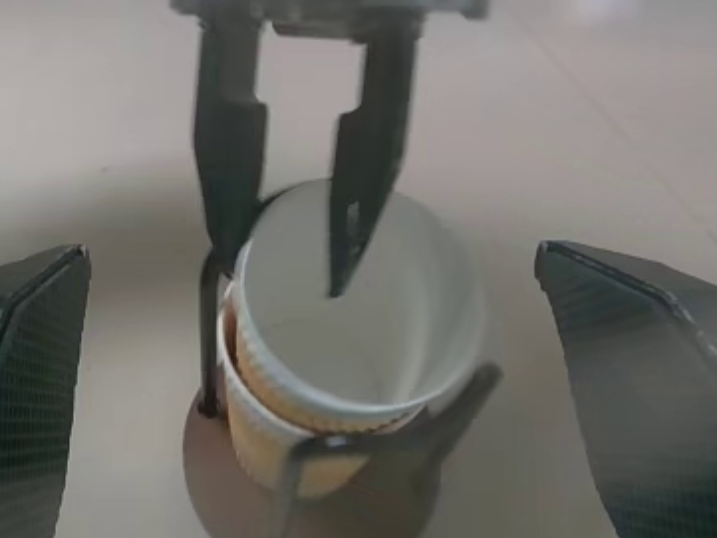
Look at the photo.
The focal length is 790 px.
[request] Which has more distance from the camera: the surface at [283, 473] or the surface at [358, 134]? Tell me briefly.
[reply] The surface at [283, 473].
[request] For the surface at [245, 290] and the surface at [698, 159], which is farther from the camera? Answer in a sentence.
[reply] That would be the surface at [698, 159].
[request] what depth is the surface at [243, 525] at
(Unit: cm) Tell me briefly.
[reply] 30.2 centimeters, roughly.
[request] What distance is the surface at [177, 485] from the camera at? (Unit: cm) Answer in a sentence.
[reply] It's roughly 30.6 centimeters from the lens.
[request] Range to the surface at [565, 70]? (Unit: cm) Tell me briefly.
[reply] 47.8 centimeters, roughly.
